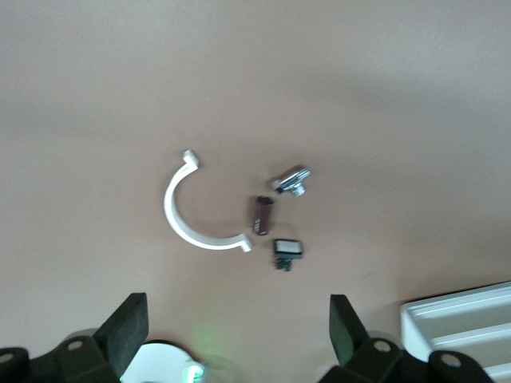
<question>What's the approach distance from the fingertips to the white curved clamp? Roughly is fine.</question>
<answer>36 centimetres</answer>
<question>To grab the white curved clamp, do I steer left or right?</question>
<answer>left</answer>
